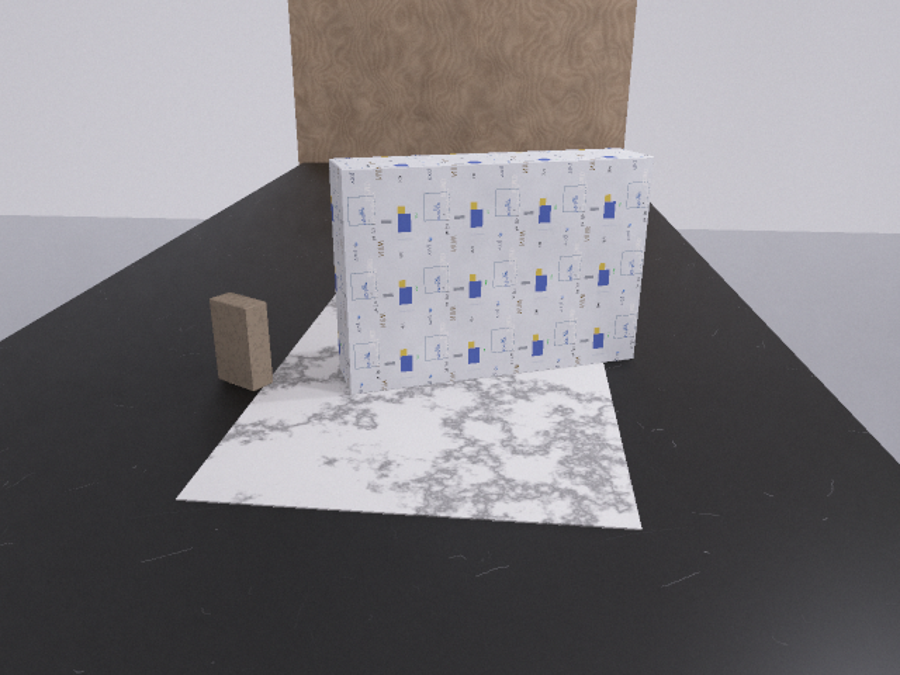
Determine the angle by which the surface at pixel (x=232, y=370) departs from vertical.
Around 0°
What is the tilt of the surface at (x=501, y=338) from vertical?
Around 0°
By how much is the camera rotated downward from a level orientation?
Around 21°
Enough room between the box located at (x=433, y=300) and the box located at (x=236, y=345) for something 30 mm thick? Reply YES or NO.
YES
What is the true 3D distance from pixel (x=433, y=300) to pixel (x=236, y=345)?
Around 160 mm
